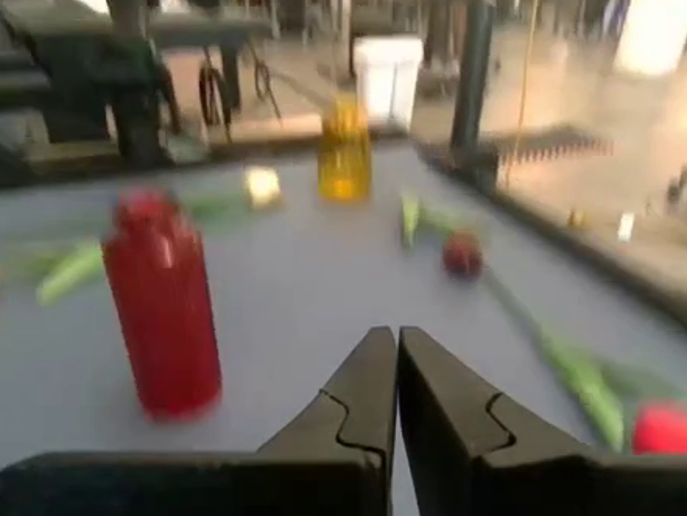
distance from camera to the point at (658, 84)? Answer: Approximately 4292 millimeters.
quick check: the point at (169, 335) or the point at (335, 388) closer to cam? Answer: The point at (335, 388).
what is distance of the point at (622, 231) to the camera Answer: Approximately 2351 millimeters.
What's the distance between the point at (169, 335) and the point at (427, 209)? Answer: Approximately 370 millimeters.
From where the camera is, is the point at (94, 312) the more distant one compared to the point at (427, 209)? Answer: No.
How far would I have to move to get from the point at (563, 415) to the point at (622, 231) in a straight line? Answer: Approximately 2368 millimeters.
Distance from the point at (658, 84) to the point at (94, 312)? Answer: Approximately 5088 millimeters.
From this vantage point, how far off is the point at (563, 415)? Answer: Approximately 307 millimeters.
